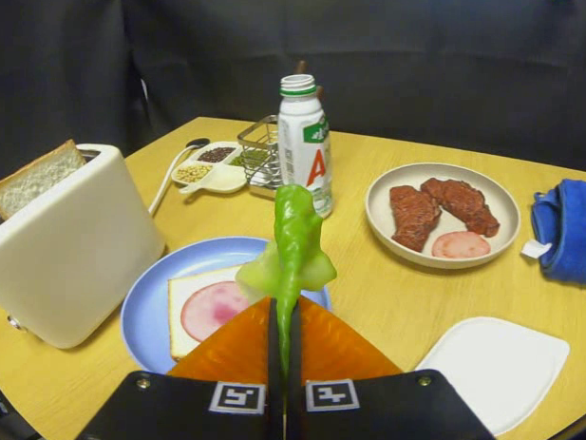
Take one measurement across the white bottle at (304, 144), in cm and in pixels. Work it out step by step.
Real size ≈ 6.1 cm
Opposite edges: (278, 147), (330, 143)
Apparent size = √((330 - 278)² + (147 - 143)²) = 52 px
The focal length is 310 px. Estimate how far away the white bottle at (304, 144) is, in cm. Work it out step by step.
Distance from the camera = focal length · real size / apparent size = 310 · 6.1 / 52 = 36.4 cm
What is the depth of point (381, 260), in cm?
33.8
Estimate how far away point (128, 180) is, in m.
0.308
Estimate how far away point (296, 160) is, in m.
0.363
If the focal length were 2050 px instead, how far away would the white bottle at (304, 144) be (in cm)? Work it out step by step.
Distance from the camera = focal length · real size / apparent size = 2050 · 6.1 / 52 = 240.5 cm
